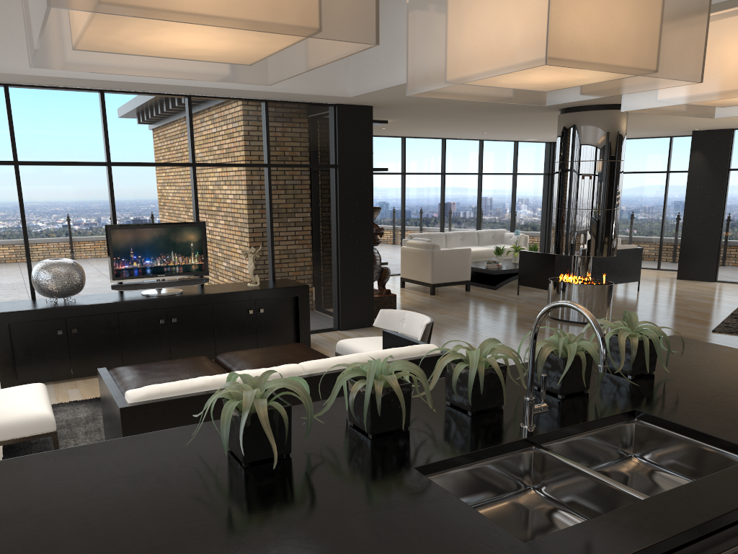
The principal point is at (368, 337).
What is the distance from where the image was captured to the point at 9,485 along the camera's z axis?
1601 mm

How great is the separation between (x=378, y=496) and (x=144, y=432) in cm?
203

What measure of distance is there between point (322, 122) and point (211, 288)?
2438 mm

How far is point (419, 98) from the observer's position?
7077 millimetres

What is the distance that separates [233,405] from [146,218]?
5697 mm

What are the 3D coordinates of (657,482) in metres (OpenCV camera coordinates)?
(0.91, 0.45, 2.00)

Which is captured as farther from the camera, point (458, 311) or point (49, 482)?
point (458, 311)

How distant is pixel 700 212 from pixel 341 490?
1227cm

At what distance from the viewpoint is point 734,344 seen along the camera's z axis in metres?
7.29

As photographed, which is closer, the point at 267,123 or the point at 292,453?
the point at 292,453

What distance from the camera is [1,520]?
4.70ft

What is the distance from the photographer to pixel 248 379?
1792 millimetres

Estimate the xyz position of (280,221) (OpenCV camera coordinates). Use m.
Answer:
(-1.04, -1.38, 7.51)

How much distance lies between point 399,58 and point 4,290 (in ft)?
14.6

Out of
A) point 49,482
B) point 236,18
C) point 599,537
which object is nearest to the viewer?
point 236,18

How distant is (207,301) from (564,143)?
16.2ft

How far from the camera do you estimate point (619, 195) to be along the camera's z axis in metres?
7.99

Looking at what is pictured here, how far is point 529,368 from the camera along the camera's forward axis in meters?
1.88

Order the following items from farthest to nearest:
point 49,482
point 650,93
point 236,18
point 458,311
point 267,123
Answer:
point 458,311 > point 267,123 > point 650,93 > point 49,482 > point 236,18

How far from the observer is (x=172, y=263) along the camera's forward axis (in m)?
6.51

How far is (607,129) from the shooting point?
7755mm

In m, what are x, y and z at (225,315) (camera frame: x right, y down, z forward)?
(-1.51, -0.24, 6.68)

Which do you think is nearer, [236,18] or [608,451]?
[236,18]
